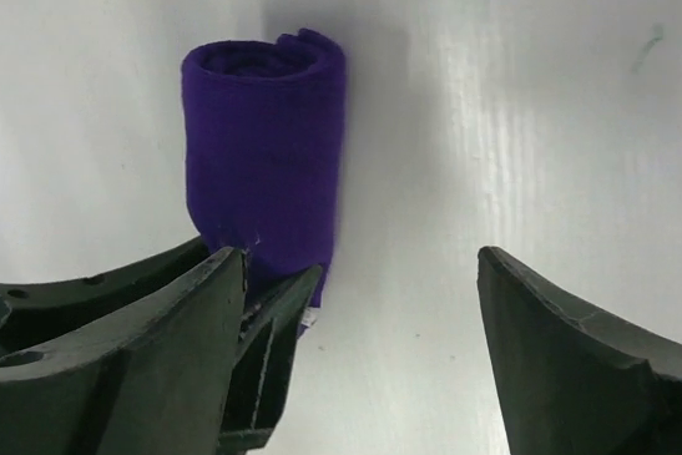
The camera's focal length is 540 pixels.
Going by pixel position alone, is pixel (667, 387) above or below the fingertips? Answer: In the photo, pixel (667, 387) is below the fingertips.
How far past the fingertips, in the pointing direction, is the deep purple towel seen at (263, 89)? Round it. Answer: The deep purple towel is 3 in ahead.
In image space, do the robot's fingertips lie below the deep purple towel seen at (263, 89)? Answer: Yes.
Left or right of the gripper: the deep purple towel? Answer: left
